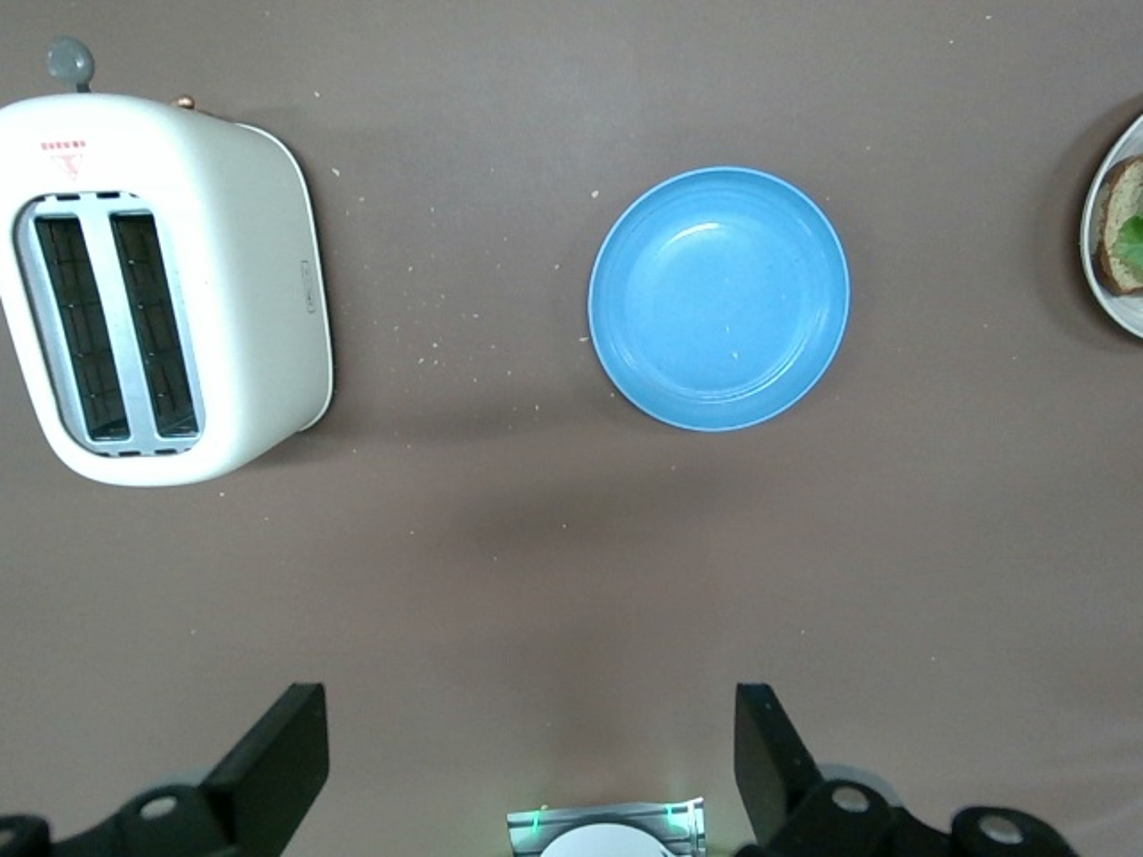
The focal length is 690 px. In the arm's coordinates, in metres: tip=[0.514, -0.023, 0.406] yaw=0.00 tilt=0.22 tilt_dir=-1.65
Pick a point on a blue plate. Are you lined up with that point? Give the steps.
Blue plate: at (720, 277)
Going straight down, the gripper lands at: (572, 358)
Gap right in the image ~ 0.116 m
Gap up in the image ~ 0.062 m
Image right, in the arm's axes = (cos(yaw), sin(yaw)) = (cos(0.00), sin(0.00)) = (1.000, 0.000)
Image up, in the arm's axes = (-sin(yaw), cos(yaw)) = (0.000, 1.000)
Move = gap right * image right + gap up * image up = 0.116 * (1.000, 0.000) + 0.062 * (0.000, 1.000) = (0.116, 0.062) m
Target = tip + move = (0.514, -0.023) + (0.116, 0.062) = (0.630, 0.039) m
Distance to move = sqrt(0.116**2 + 0.062**2) = 0.132 m
Lined up (within 0.02 m)? 0.132 >= 0.02, so no
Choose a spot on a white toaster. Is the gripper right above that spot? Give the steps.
White toaster: at (165, 295)
Going straight down, the gripper lands at: (572, 358)
Gap right in the image ~ -0.246 m
Gap up in the image ~ 0.069 m
Image right, in the arm's axes = (cos(yaw), sin(yaw)) = (cos(0.00), sin(0.00)) = (1.000, 0.000)
Image up, in the arm's axes = (-sin(yaw), cos(yaw)) = (0.000, 1.000)
Move = gap right * image right + gap up * image up = -0.246 * (1.000, 0.000) + 0.069 * (0.000, 1.000) = (-0.246, 0.069) m
Target = tip + move = (0.514, -0.023) + (-0.246, 0.069) = (0.268, 0.046) m
Distance to move = sqrt((-0.246)**2 + 0.069**2) = 0.255 m
Lined up (within 0.02 m)? 0.255 >= 0.02, so no
